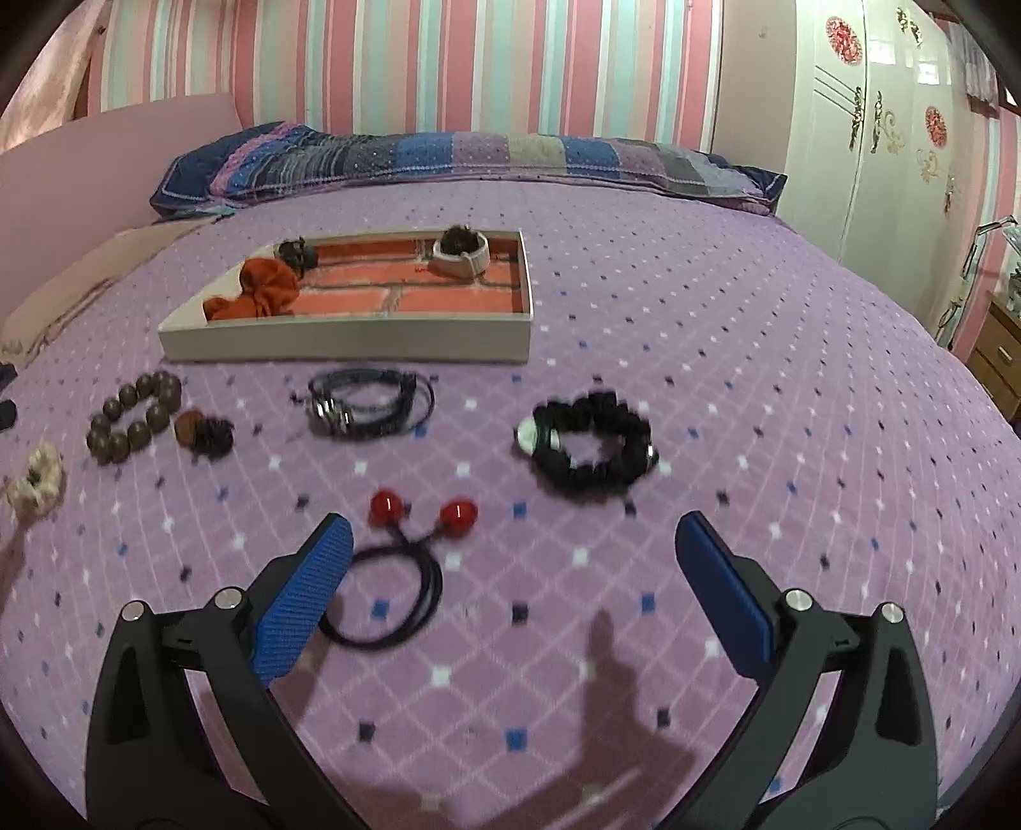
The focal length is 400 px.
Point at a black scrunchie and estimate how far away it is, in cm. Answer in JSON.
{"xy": [600, 413], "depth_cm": 20.7}
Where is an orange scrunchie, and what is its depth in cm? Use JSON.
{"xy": [267, 281], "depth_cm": 28.5}
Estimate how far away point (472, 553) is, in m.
0.16
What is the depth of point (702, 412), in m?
0.24
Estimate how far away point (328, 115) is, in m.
1.28
